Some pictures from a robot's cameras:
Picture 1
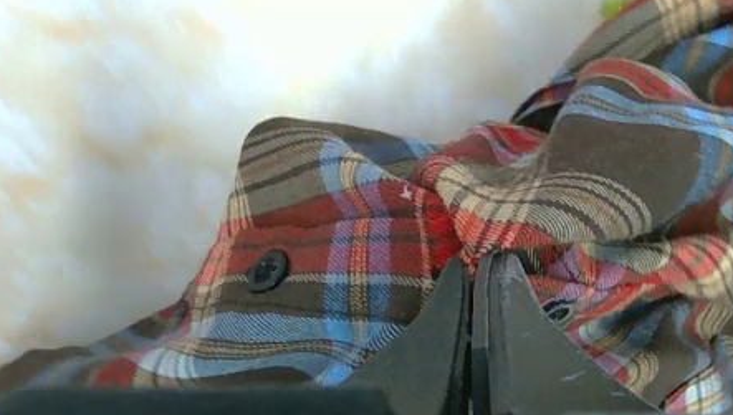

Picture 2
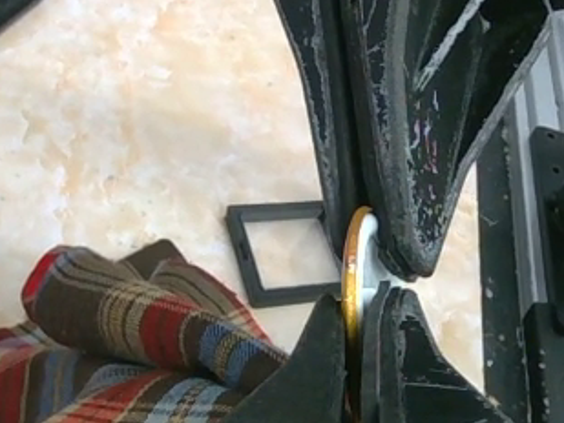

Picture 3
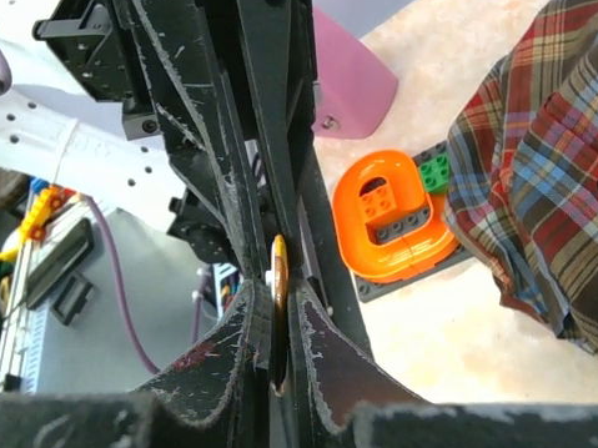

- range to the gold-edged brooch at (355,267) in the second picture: 14 cm
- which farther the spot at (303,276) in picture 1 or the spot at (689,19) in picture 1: the spot at (689,19) in picture 1
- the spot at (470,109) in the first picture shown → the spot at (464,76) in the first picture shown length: 2 cm
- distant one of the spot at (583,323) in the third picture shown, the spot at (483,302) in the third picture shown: the spot at (483,302) in the third picture shown
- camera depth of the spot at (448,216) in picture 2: 16 cm
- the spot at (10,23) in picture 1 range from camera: 33 cm
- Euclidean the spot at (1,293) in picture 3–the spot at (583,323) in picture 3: 112 cm
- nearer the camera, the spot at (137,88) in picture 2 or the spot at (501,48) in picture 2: the spot at (501,48) in picture 2
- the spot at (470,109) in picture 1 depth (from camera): 37 cm
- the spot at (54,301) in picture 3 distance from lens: 83 cm
